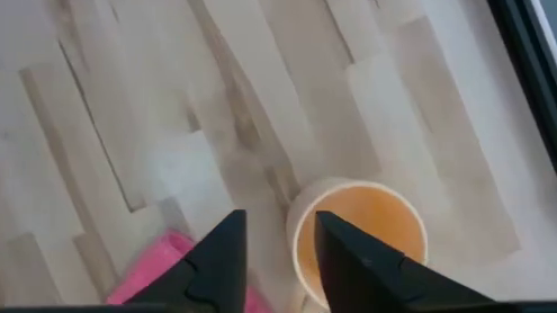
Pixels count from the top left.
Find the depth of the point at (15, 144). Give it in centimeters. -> 30.9 centimeters
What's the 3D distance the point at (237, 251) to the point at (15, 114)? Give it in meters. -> 0.327 meters
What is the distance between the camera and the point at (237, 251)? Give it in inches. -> 3.1 inches
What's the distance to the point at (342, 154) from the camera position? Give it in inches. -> 12.9 inches
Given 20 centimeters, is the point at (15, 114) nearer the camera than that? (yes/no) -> no
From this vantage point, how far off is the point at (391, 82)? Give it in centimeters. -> 33.0 centimeters
